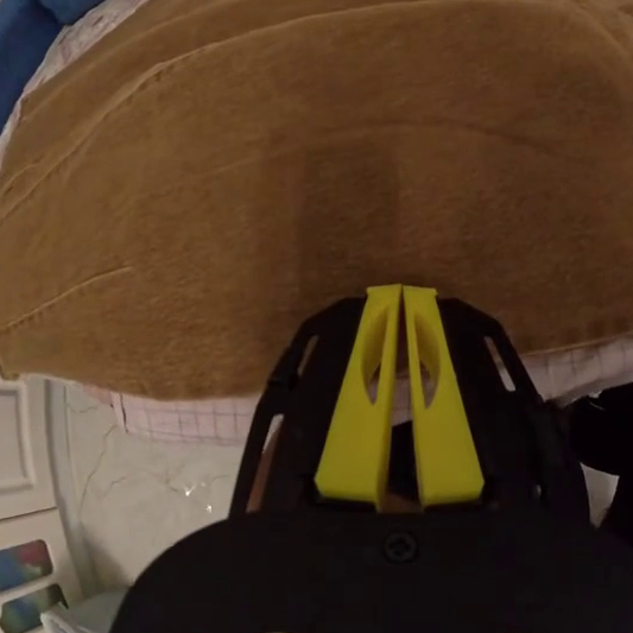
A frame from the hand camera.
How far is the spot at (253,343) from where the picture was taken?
0.303 metres.

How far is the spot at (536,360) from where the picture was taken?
0.235 metres.

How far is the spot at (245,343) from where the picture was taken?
0.305 metres.

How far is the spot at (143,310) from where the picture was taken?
0.338 metres.

